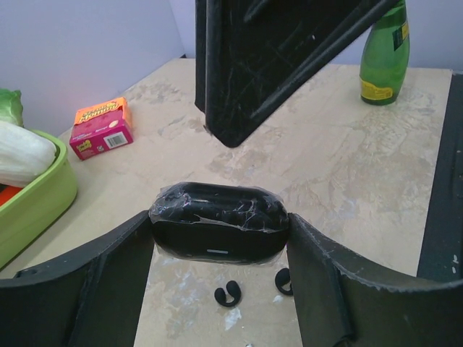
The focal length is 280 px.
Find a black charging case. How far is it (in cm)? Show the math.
Pixel: (226, 224)
Opposite edges: (150, 217), (288, 229)
Apparent size = √((288 - 150)² + (229 - 217)²) = 139 px
True size ≈ 6.4 cm
Depth = focal length × true size / apparent size = 280 × 6.4 / 139 = 12.9 cm
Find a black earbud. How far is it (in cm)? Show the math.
Pixel: (282, 278)
Opposite edges: (281, 270), (285, 294)
Apparent size = √((285 - 281)² + (294 - 270)²) = 24 px
True size ≈ 2.3 cm
Depth = focal length × true size / apparent size = 280 × 2.3 / 24 = 26.8 cm
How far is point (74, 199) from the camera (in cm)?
44.8
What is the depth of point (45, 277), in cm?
6.8
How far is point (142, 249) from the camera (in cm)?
12.7
